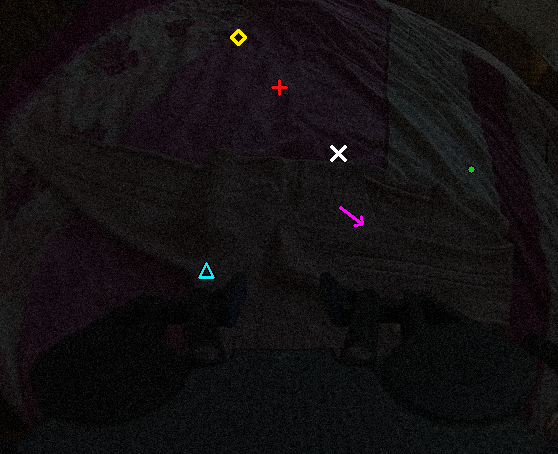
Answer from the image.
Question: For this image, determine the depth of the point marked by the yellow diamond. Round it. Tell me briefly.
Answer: Roughly 53 cm from the viewpoint.

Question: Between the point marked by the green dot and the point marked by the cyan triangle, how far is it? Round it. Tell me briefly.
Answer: Best guess: 53 cm.

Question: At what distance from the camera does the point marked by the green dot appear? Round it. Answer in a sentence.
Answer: I'd estimate 43 cm.

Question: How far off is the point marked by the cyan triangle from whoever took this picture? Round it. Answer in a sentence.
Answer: The camera is 28 cm from the point marked by the cyan triangle.

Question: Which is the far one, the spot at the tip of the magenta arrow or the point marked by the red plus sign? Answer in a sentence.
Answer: The more distant is the point marked by the red plus sign.

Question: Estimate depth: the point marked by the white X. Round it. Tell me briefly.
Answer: About 39 cm.

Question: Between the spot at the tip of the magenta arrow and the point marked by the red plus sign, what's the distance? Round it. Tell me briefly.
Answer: Just about 30 cm.

